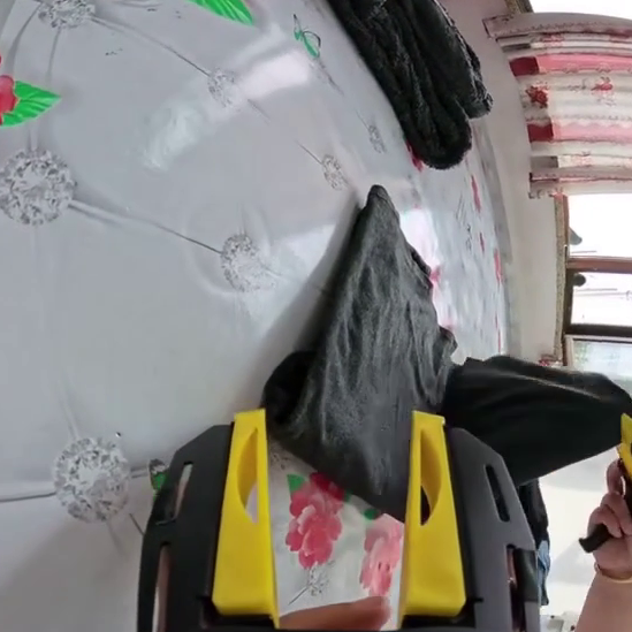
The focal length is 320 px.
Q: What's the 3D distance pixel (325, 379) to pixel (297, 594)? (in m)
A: 0.173 metres.
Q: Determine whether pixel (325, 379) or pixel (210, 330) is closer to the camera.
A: Pixel (210, 330).
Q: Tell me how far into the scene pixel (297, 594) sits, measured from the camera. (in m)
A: 0.186 metres.
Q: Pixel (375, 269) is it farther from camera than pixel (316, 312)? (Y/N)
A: Y.
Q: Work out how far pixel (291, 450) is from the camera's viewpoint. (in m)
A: 0.211 metres.
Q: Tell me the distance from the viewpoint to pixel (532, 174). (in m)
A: 1.484 metres.
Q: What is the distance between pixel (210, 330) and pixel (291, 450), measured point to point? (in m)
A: 0.100 metres.
